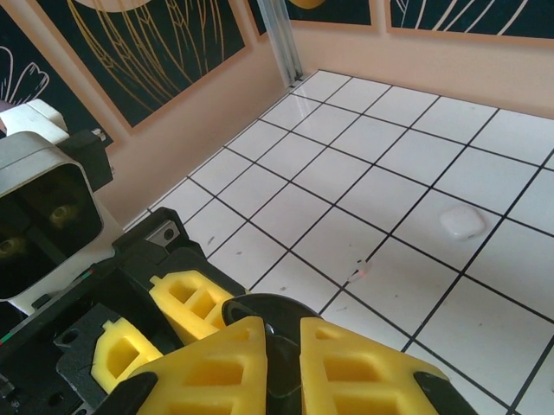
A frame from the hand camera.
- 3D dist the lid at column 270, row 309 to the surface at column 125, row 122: 64.2 cm.
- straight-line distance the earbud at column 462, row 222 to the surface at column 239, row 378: 43.8 cm.
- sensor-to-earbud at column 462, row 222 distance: 43.3 cm.
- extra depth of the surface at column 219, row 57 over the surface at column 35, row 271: 60.8 cm.
